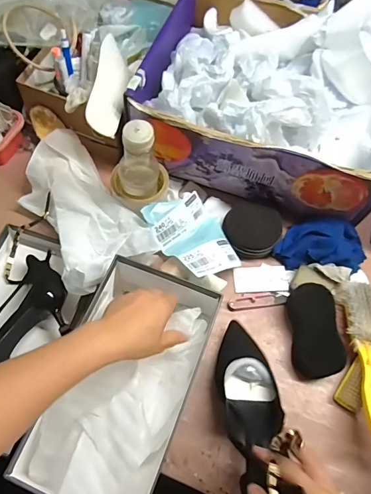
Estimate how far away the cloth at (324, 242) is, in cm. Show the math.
Endpoints: (272, 251), (365, 256)
Actual size ≈ 14.7 cm
Apparent size = √((365 − 272)² + (256 − 251)²) = 93 px
Focal length ≈ 390 px
Depth = focal length × actual size / apparent size = 390 × 14.7 / 93 = 61.6 cm
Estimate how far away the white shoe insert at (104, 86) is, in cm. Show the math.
Endpoints: (116, 42), (95, 132)
Actual size ≈ 14.6 cm
Apparent size = √((116 − 95)² + (132 − 42)²) = 92 px
Depth = focal length × actual size / apparent size = 390 × 14.6 / 92 = 61.9 cm
